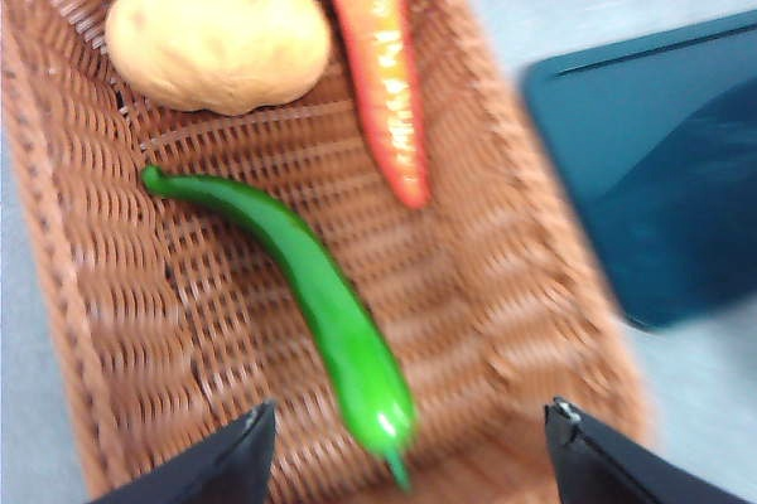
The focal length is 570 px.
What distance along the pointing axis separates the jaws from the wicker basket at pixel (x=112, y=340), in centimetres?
About 6.9 centimetres.
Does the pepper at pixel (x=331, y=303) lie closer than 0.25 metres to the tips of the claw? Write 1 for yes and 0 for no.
1
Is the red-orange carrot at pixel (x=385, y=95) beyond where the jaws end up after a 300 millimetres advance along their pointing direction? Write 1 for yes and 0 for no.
0
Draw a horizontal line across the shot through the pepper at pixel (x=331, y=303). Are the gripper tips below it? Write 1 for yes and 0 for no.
1.
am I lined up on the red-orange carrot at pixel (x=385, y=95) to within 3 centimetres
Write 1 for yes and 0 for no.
0
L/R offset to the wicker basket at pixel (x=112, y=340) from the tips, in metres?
0.105 metres left.
